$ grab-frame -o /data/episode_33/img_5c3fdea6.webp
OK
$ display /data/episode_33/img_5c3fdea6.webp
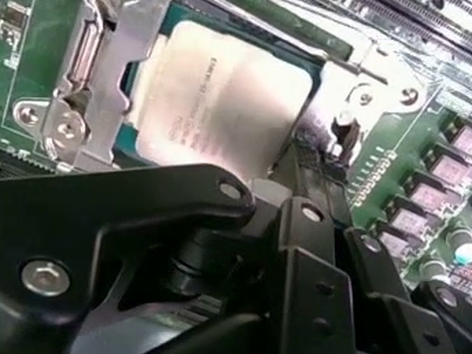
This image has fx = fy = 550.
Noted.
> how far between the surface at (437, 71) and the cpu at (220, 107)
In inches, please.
2.3 inches
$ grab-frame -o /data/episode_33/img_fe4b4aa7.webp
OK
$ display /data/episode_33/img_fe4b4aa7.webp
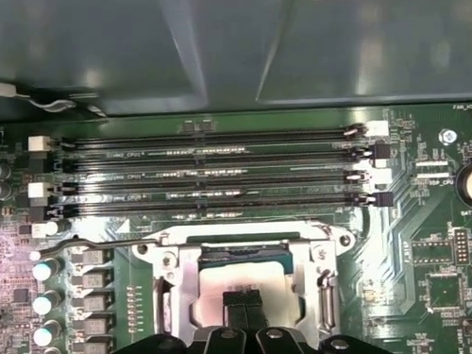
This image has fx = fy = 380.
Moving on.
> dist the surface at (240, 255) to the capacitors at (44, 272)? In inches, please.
3.5 inches
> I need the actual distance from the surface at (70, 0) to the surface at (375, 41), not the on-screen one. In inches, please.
3.1 inches
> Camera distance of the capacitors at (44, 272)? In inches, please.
6.5 inches
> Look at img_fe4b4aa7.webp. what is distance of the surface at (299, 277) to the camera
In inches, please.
6.7 inches
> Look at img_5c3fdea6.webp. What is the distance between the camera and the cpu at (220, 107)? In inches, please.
5.9 inches
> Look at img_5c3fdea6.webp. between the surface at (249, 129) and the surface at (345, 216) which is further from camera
the surface at (249, 129)
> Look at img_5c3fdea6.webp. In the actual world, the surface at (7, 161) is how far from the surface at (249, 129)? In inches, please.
2.9 inches
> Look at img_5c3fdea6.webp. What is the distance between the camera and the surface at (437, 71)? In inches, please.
5.8 inches
